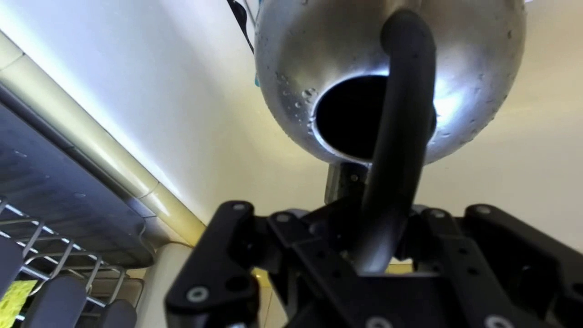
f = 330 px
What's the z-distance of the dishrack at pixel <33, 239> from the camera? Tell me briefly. The camera is 26.3 centimetres from the dishrack at pixel <33, 239>.
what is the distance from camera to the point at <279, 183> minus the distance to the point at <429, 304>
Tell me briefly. It's 40.5 centimetres farther away.
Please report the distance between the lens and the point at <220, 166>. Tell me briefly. Depth: 41.1 centimetres.
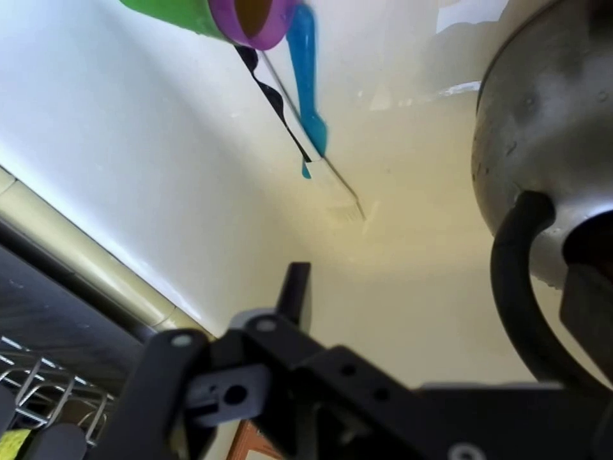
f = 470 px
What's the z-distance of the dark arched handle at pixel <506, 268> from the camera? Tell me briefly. The camera is 21.8 centimetres from the dark arched handle at pixel <506, 268>.
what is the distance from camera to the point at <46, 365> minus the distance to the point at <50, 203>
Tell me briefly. It's 5.2 centimetres farther away.
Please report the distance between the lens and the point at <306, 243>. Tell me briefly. Depth: 51.3 centimetres.
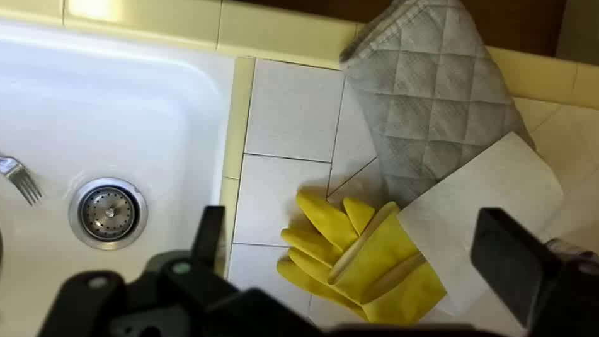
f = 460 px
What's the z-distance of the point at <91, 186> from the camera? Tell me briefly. The camera is 63.5 centimetres from the point at <91, 186>.
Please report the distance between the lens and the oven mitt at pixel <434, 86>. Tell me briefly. Depth: 48.3 centimetres.
